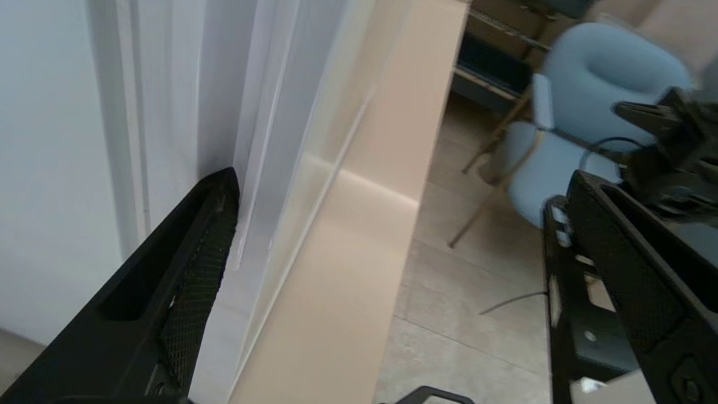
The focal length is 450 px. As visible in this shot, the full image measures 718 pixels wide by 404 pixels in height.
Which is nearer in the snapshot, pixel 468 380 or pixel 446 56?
pixel 446 56

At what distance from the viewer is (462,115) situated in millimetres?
2440

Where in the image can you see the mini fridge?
[8,122]

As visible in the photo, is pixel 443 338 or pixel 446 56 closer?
pixel 446 56

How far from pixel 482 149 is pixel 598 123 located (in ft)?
1.91

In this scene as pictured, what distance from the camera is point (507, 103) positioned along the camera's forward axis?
7.474ft

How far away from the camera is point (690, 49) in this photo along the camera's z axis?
2.43 meters

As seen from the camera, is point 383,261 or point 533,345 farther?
point 533,345

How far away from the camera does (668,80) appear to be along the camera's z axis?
1859 mm

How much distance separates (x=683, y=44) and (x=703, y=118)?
2.49 meters

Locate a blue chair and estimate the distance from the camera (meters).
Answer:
(587,86), 1.846 meters

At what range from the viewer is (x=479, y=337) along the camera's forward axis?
160.9 centimetres

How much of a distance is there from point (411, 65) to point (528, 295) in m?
1.49

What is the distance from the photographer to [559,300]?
0.60 metres

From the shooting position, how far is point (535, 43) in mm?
2491

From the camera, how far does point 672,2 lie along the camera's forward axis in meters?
2.35

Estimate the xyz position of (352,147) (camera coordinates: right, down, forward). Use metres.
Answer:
(-0.006, -0.057, 0.474)

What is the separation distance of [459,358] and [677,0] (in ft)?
7.39

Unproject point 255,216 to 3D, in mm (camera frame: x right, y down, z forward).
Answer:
(-32, 4, 142)
